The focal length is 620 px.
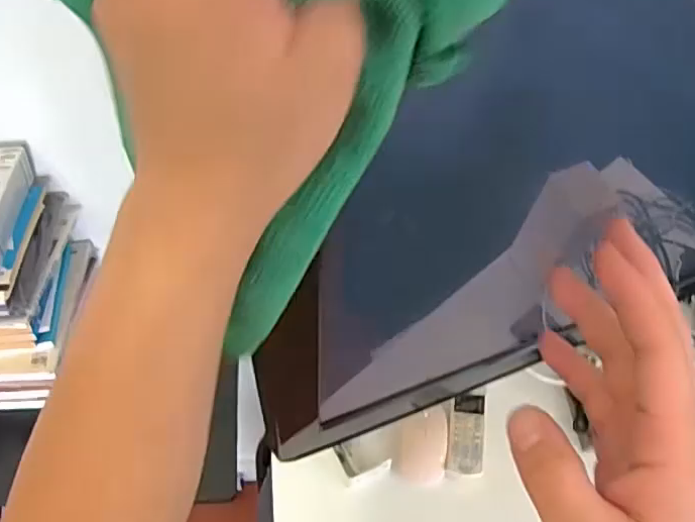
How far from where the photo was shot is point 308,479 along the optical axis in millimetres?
704

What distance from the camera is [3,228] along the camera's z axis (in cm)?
72.1

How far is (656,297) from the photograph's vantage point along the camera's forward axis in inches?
8.08

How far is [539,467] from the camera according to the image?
0.20m

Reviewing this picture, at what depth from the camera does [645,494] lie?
7.45 inches

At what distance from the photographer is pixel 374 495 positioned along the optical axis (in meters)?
0.69

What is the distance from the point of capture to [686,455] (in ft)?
0.60

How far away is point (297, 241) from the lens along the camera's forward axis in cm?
25.3
